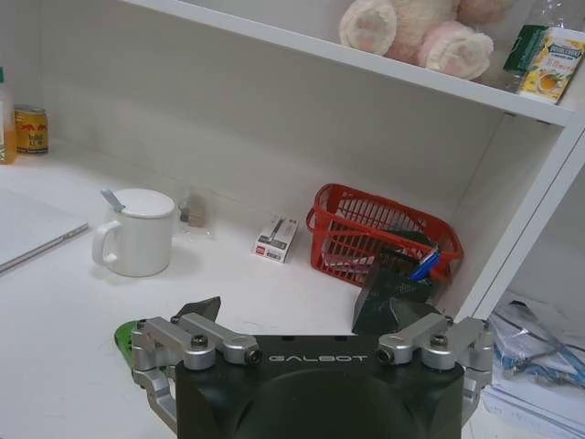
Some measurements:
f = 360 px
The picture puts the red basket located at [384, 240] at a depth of 0.551 meters.
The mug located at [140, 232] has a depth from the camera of 0.460 meters.
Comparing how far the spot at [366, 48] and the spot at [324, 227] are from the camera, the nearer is the spot at [366, 48].
